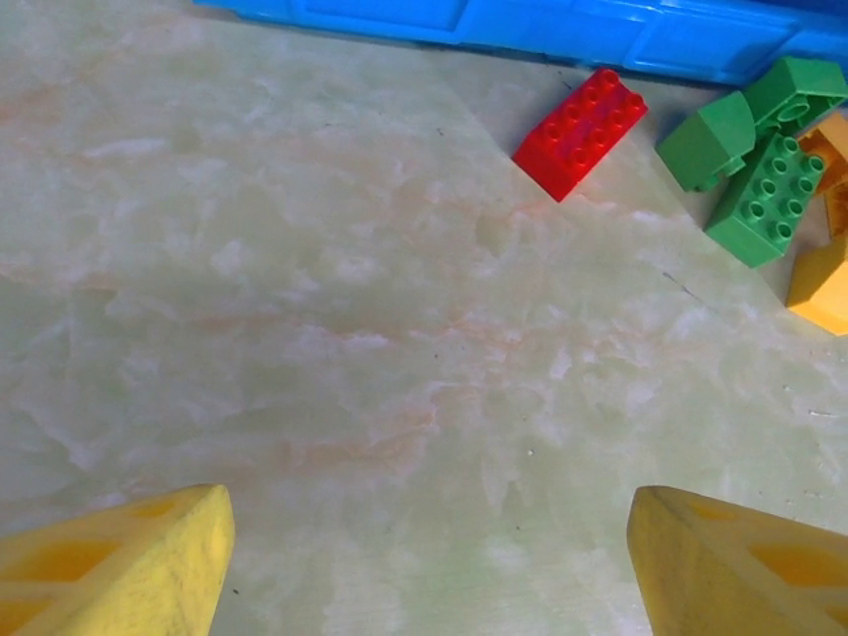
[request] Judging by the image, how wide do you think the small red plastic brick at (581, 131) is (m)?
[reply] I'd say 0.030 m.
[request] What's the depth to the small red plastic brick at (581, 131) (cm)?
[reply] Maybe 23.6 cm.
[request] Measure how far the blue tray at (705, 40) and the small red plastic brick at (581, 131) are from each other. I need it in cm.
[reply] Looks like 7.4 cm.
